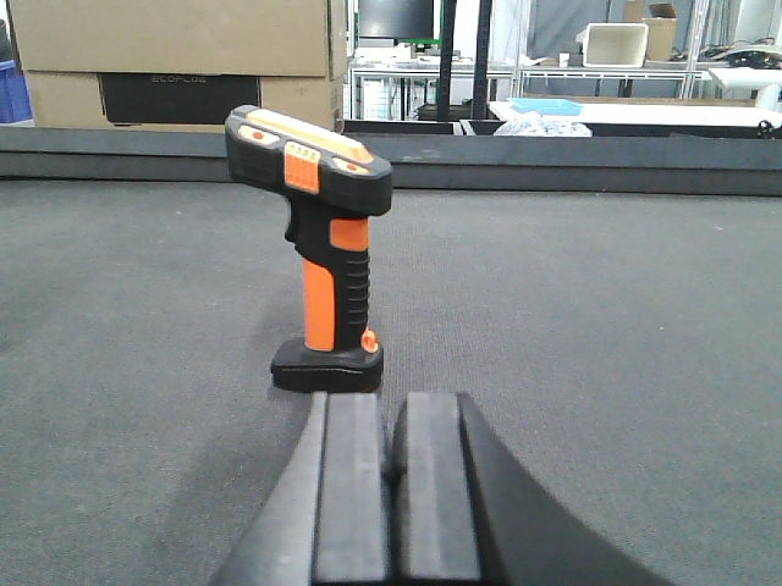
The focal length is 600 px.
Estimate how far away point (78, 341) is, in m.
0.483
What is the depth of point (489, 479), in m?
0.087
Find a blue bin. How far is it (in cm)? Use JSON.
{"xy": [15, 98], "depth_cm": 167.3}
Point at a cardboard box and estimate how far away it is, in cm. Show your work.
Location: (240, 37)
Opposite edges: (16, 39), (345, 39)
Size in pixels = 345 - 16 = 329 px
Actual size ≈ 49.7 cm
Depth = focal length · actual size / size in pixels = 600 · 49.7 / 329 = 90.6 cm
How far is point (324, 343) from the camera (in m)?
0.413
